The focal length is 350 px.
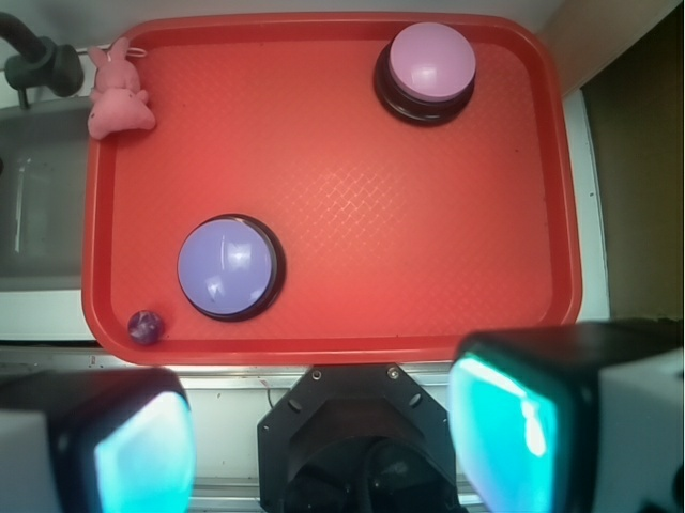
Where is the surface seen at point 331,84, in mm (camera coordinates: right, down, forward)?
(5, -154, 304)

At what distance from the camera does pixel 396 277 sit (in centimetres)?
29.0

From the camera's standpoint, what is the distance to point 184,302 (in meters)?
0.29

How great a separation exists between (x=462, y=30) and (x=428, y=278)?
0.23m

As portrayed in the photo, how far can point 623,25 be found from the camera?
22.4 cm

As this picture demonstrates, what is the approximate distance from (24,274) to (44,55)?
188 millimetres

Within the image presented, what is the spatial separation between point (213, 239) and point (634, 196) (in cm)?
33.2

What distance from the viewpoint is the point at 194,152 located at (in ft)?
0.98

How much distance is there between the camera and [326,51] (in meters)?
0.31

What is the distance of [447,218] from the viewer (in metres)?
0.29

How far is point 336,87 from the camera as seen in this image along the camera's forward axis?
0.30 m

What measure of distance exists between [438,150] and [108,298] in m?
0.30

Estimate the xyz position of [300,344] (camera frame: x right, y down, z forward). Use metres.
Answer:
(-0.020, 0.066, 0.282)

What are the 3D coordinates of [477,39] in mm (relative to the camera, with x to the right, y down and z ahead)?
(139, -203, 307)

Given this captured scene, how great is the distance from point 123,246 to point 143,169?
6.8 cm

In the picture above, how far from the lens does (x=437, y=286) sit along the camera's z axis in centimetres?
28.9

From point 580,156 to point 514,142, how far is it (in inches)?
2.50

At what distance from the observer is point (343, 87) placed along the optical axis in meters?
0.30
